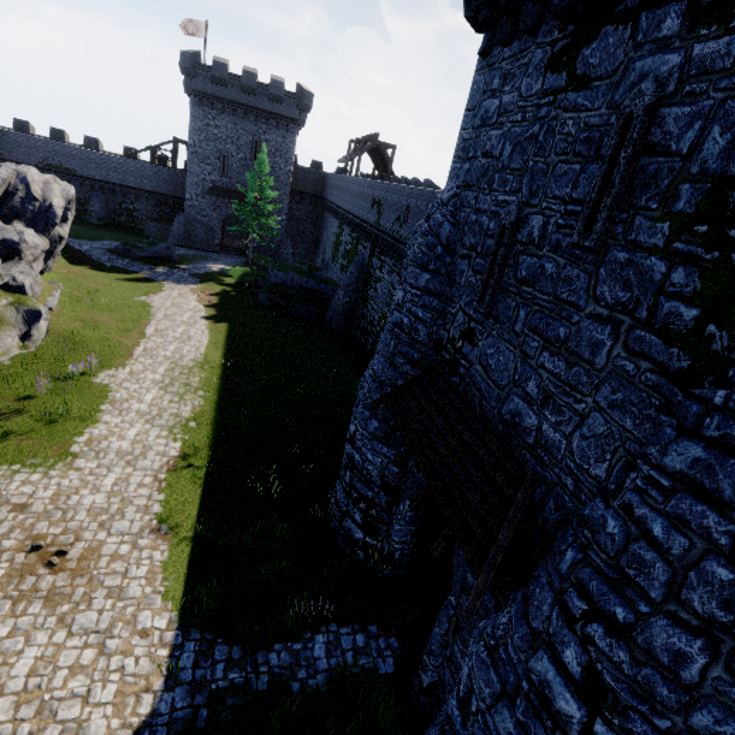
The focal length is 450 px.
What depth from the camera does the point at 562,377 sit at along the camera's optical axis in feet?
21.3

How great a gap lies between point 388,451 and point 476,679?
6201mm

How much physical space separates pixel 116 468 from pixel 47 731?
7.41m

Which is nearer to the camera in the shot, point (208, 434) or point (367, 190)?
point (208, 434)

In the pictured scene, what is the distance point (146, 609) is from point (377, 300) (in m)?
20.7

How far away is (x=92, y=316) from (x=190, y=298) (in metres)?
8.59

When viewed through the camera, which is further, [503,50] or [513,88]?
[503,50]

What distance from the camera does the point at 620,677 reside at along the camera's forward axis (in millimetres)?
4499

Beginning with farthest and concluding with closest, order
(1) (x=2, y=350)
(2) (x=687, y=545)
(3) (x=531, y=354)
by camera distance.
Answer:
(1) (x=2, y=350)
(3) (x=531, y=354)
(2) (x=687, y=545)

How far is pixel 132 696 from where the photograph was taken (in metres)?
8.62

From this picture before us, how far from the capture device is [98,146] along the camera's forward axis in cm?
5106

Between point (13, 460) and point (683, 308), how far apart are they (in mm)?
16556

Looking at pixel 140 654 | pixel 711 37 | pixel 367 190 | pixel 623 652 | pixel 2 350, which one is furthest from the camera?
pixel 367 190

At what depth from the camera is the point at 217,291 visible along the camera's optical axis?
35.6 m

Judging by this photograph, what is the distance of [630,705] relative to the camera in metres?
4.41

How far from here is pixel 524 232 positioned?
312 inches

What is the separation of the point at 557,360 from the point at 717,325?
95.2 inches

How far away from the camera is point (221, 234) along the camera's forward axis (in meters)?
50.9

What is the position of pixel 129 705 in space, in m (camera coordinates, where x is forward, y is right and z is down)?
(8.46, -4.33, 6.22)

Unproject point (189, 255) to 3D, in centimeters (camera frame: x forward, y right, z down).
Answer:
(4442, -1651, -1046)

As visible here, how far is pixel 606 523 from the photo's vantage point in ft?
16.7

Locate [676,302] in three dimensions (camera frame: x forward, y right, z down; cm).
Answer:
(486, 348, -73)

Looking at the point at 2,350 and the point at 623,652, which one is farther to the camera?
the point at 2,350
